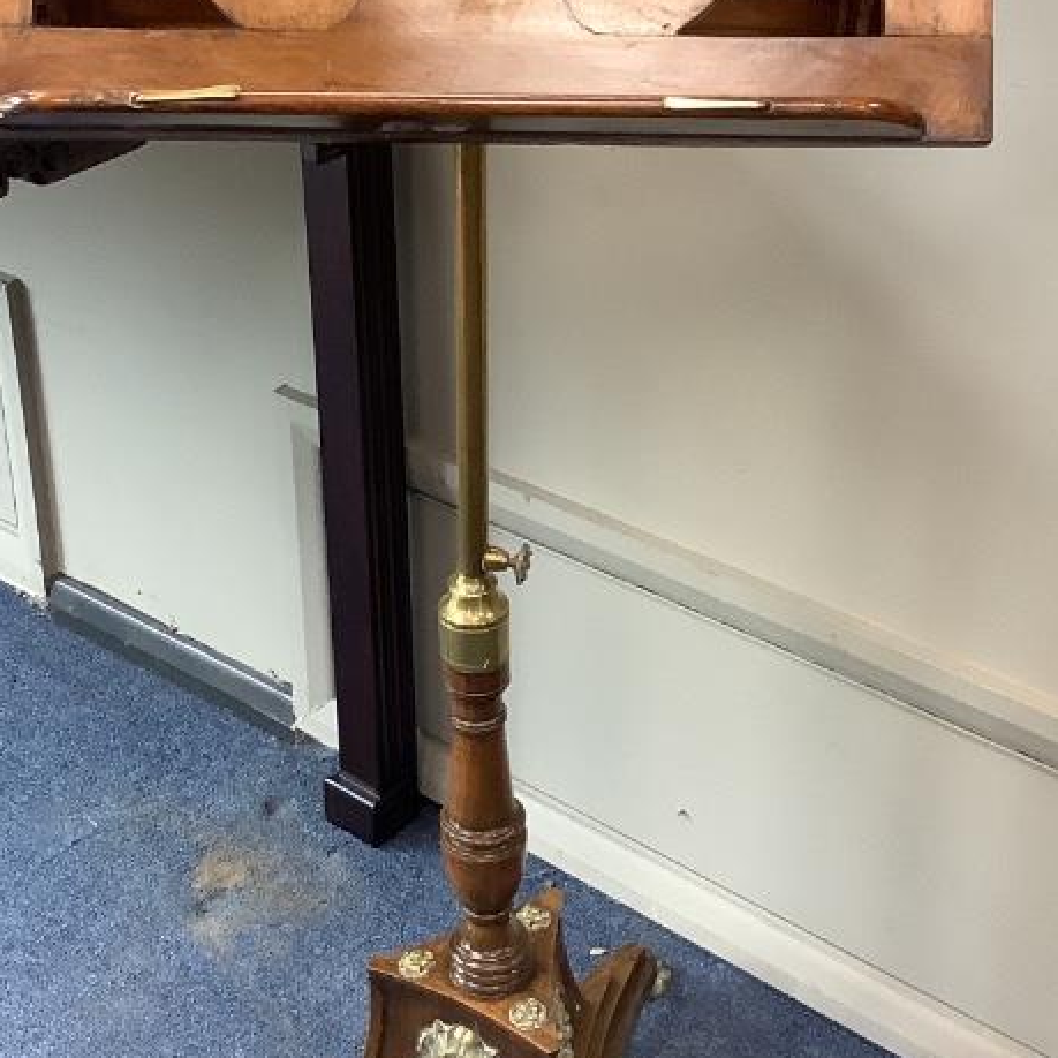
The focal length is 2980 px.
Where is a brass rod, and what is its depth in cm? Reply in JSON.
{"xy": [473, 360], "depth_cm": 179.8}
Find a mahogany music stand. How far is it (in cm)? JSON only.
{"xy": [471, 3], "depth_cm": 147.9}
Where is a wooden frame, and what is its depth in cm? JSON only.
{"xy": [459, 17], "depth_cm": 147.7}
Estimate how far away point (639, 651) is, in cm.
219.2
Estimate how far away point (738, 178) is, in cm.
199.4
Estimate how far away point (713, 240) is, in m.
2.02
